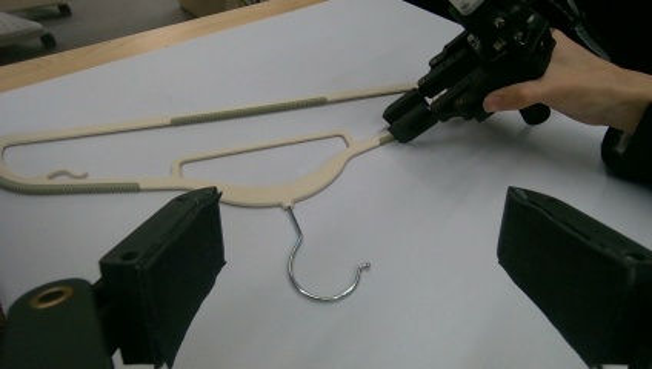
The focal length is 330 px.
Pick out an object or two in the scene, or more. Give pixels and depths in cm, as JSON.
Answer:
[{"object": "hook", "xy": [325, 297], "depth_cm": 20.6}]

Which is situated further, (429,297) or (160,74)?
(160,74)

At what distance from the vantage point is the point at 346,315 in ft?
0.66

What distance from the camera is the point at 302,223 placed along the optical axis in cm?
24.2

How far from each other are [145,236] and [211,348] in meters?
0.14

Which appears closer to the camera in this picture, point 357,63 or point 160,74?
point 160,74

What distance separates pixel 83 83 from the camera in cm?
32.9

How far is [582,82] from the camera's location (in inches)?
10.33

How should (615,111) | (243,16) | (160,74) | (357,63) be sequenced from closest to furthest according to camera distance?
(615,111) < (160,74) < (357,63) < (243,16)

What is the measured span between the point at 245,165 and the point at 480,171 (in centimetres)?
20.6

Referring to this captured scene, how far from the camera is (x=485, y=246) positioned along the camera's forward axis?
0.798 ft

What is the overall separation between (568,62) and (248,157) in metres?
0.27

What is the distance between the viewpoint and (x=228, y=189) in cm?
25.1

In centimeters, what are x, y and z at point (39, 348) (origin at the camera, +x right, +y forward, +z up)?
(-4.3, 5.0, -2.5)

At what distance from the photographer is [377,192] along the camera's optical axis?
269mm

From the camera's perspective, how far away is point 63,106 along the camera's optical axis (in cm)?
30.3

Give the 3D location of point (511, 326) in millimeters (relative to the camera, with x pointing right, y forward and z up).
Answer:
(114, 205, -88)

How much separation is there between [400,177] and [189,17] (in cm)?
192.2
